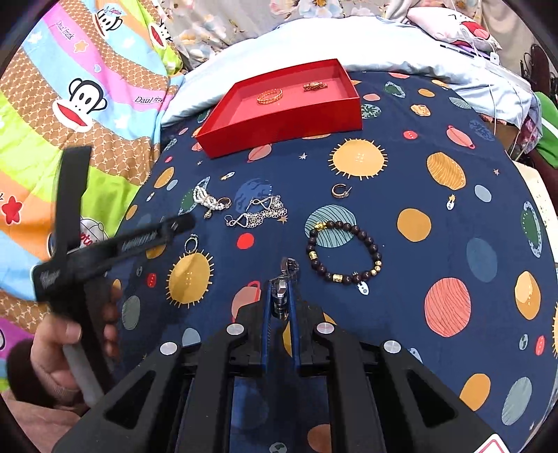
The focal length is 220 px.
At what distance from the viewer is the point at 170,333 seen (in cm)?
19.4

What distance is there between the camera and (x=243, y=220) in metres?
0.240

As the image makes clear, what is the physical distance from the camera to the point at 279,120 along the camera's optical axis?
257 millimetres

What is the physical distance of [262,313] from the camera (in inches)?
3.63

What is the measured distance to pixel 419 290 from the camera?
0.144 metres

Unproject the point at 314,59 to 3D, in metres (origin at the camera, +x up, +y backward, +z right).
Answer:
(0.428, -0.395, 0.082)

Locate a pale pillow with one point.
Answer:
(279,38)

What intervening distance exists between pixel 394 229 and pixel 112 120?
757 mm

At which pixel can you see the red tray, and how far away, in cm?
(279, 122), 26.0 cm

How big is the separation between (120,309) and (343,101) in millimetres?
407

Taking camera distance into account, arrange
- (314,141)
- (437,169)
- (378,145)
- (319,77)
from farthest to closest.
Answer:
1. (319,77)
2. (314,141)
3. (378,145)
4. (437,169)

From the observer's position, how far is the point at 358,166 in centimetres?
22.6

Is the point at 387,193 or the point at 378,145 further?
the point at 378,145

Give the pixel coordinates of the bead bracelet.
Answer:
(344, 251)

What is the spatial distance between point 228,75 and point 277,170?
1.621ft

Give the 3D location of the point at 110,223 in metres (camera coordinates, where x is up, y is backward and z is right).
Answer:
(0.026, -0.381, -0.389)

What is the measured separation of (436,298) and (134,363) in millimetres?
324

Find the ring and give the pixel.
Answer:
(191, 242)

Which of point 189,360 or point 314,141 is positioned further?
point 314,141

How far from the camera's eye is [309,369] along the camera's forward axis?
0.065m

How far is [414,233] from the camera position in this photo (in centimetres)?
16.8
